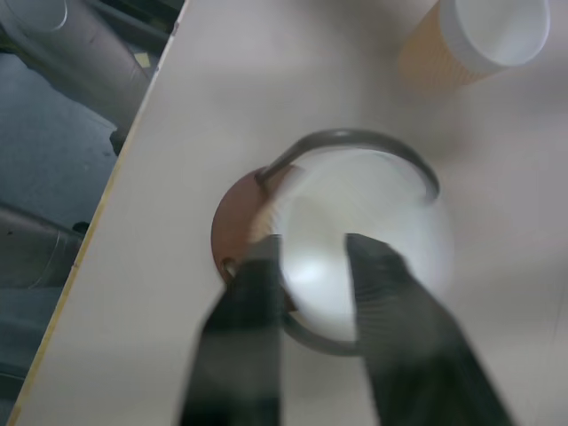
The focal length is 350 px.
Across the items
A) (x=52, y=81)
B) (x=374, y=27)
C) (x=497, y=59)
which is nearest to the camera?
(x=497, y=59)

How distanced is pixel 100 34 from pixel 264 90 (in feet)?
0.839

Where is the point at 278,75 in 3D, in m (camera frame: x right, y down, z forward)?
(-0.001, -0.105, 0.266)

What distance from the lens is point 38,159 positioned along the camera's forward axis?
0.870 m

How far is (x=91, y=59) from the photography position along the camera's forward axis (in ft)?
1.291

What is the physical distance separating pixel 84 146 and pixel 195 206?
81.9 centimetres

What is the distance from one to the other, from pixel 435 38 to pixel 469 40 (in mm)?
32

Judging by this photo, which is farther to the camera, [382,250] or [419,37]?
[419,37]

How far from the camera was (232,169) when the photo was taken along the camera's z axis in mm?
250

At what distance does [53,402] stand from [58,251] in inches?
10.46

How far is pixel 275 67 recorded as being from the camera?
10.48 inches

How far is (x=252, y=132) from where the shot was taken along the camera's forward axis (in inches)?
10.08

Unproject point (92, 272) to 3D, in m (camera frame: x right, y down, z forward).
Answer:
(-0.122, 0.039, 0.226)

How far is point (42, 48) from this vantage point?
0.344 metres

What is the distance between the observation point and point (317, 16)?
27.8 centimetres

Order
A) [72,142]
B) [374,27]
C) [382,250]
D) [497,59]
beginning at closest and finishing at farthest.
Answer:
[382,250], [497,59], [374,27], [72,142]

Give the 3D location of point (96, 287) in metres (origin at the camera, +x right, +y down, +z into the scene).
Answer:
(-0.120, 0.049, 0.226)

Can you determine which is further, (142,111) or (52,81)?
(52,81)

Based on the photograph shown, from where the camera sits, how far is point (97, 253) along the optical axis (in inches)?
8.95

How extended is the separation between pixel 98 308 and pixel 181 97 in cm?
15.4

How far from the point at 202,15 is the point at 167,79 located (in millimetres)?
58

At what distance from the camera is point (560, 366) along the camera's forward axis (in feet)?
1.058

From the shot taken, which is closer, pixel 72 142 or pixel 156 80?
pixel 156 80
